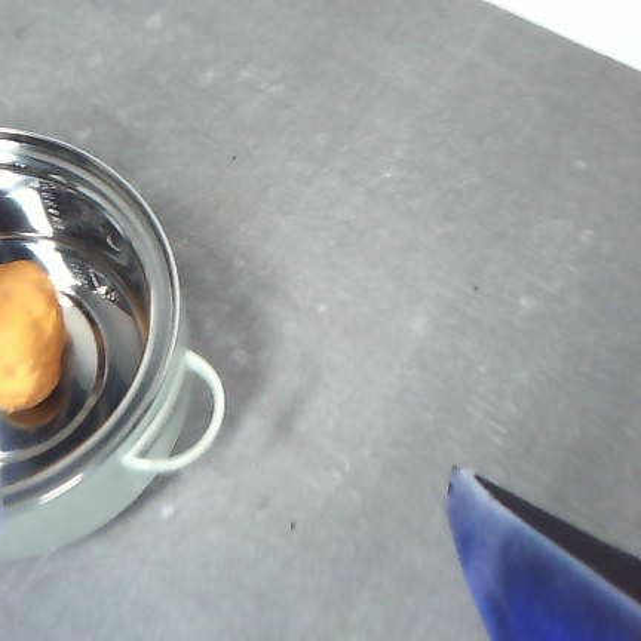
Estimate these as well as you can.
In the gripper's forward direction, the gap from the tips to the orange-brown potato at (11, 336) measures 0.251m.
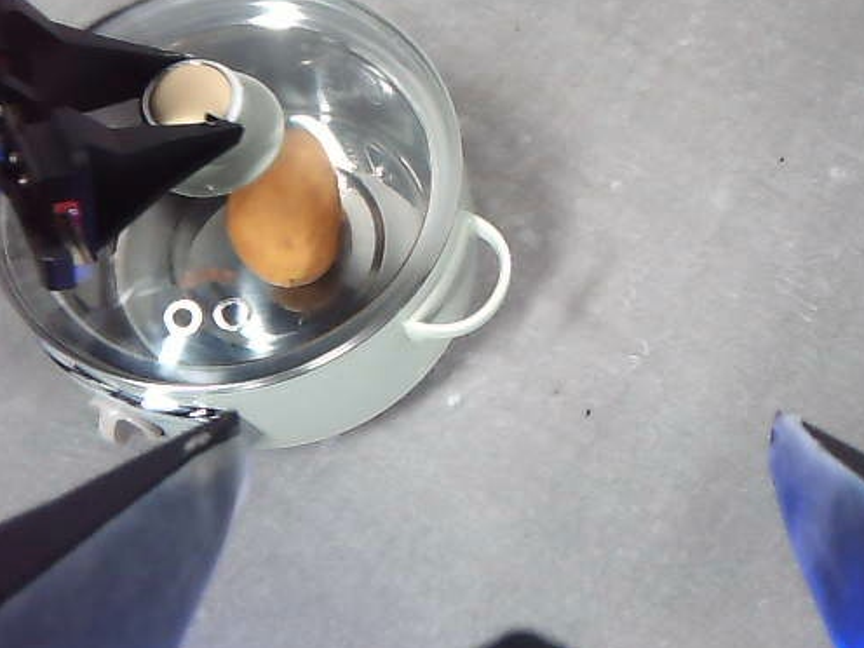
In the gripper's forward direction, the gap from the tips to the pot at (359, 389) measures 0.256m.
